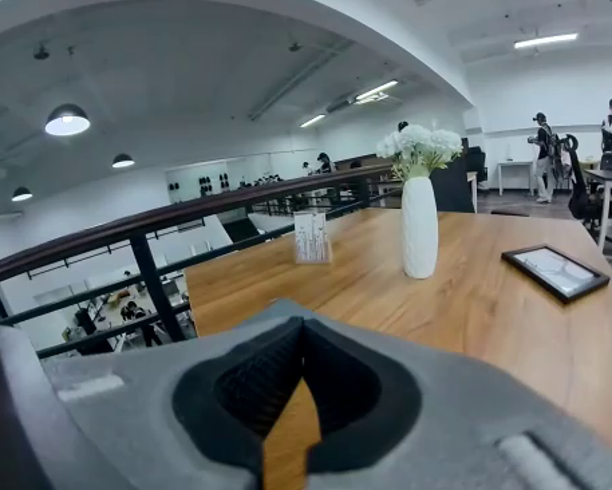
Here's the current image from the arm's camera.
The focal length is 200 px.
Question: Say the depth of the point at [438, 288]. (Unit: meters) Round it.
Answer: Around 0.4 m.

Question: What distance is the point at [115, 185] from the camera at? (Unit: meters) Round it.
Answer: Around 3.9 m.

Question: What distance is there between the point at [438, 288] and the point at [170, 135]? (Unit: meters) Round it.
Answer: Around 6.1 m.

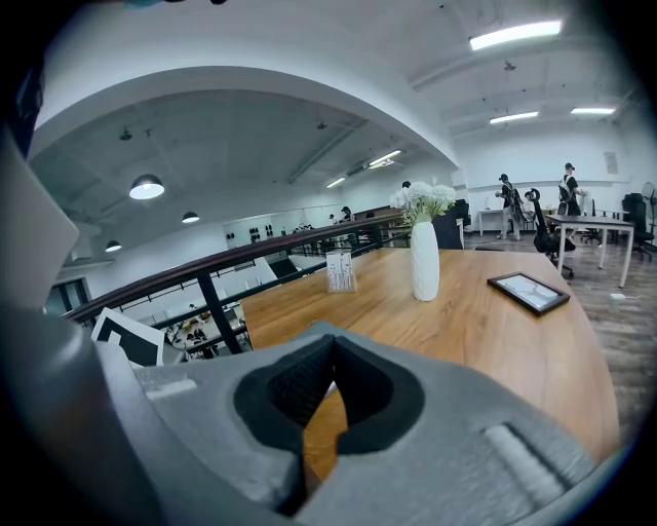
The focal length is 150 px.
Question: Say the depth of the point at [271, 128]. (Unit: meters) Round it.
Answer: Around 2.6 m.

Question: What distance is the point at [384, 221] from the camera at? (Unit: meters) Round it.
Answer: Around 1.4 m.

Question: What distance is there between the point at [218, 325] and the point at [316, 161]? (Unit: meters) Round it.
Answer: Around 5.1 m.

